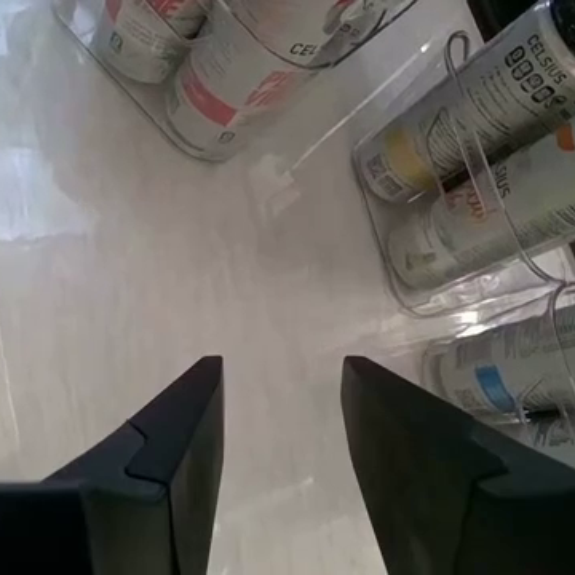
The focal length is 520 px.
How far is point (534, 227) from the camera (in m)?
0.290
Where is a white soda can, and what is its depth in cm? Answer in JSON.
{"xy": [233, 85], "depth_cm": 26.4}
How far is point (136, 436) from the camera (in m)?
0.069
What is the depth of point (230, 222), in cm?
33.3
